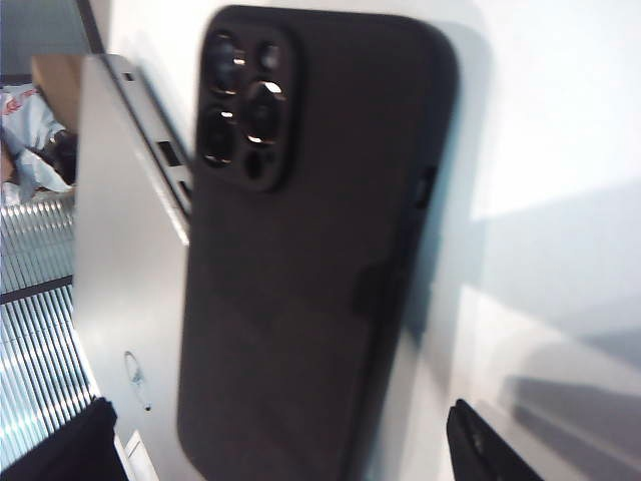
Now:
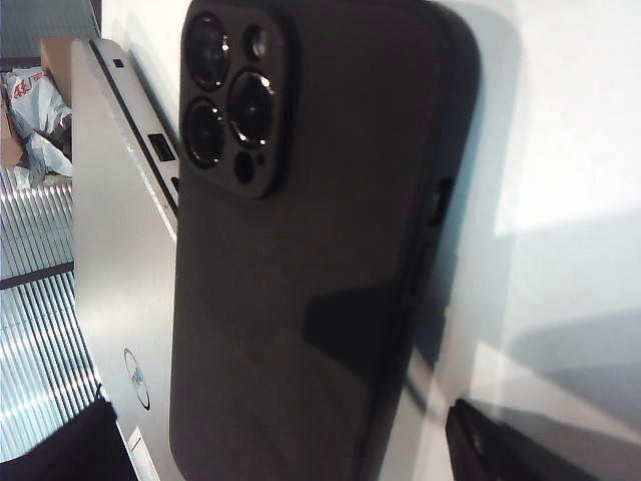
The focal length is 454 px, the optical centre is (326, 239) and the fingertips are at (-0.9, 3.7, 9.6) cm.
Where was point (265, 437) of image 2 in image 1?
[271, 412]
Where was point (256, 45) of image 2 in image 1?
[266, 58]
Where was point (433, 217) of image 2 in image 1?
[419, 201]
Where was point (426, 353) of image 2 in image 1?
[414, 327]
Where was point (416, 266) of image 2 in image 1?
[405, 243]
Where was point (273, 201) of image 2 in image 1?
[280, 194]
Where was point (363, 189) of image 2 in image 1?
[360, 180]
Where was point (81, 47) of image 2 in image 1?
[94, 62]
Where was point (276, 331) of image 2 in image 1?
[282, 310]
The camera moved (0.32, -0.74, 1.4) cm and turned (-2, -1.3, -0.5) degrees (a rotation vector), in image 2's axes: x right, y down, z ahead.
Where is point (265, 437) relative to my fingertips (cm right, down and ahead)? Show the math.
Match in image 1: (271, 412)
Lens distortion: small
Corrected for the turn = (271, 412) rotated by (2, 1.3, 0.5) degrees = (281, 393)
Shift in y = 393 - 437 = -44 px
Pixels from centre = 393 - 239 = 154 px
Depth = (focal length · move down - pixels from centre · move ahead) / shift = (454 · (-0.74) - 154 · 1.4) / (-44) = (-335.96 - 215.6) / (-44) = -551.56 / (-44) = 12.5 cm
Right of the camera = (x - centre x) · depth / focal length = (265 - 326) · 12.5 / 454 = -1.7 cm
Down from the camera = (y - centre y) · depth / focal length = (437 - 239) · 12.5 / 454 = 5.5 cm
From the fingertips = (right, down, depth) - fingertips = (-1.7, 5.5, 12.5) - (-0.9, 3.7, 9.6) = (-0.8, 1.8, 2.9) cm
Would the fingertips close on that exact spot? no
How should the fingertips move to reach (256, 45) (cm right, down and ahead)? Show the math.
Match in image 1: (266, 58)
Lens distortion: small
Corrected for the turn = (266, 58) rotated by (2, 1.3, 0.5) degrees = (277, 39)
Shift in x = 277 - 256 = 21 px
Pixels from centre = 277 - 326 = -49 px
Depth = (focal length · move right - pixels from centre · move ahead) / shift = (454 · 0.32 - (-49) · 1.4) / 21 = (145.28 - (-68.6)) / 21 = 213.88 / 21 = 10.2 cm
Right of the camera = (x - centre x) · depth / focal length = (256 - 326) · 10.2 / 454 = -1.6 cm
Down from the camera = (y - centre y) · depth / focal length = (45 - 239) · 10.2 / 454 = -4.4 cm
From the fingertips = (right, down, depth) - fingertips = (-1.6, -4.4, 10.2) - (-0.9, 3.7, 9.6) = (-0.7, -8.1, 0.6) cm
Would the fingertips close on that exact spot? no
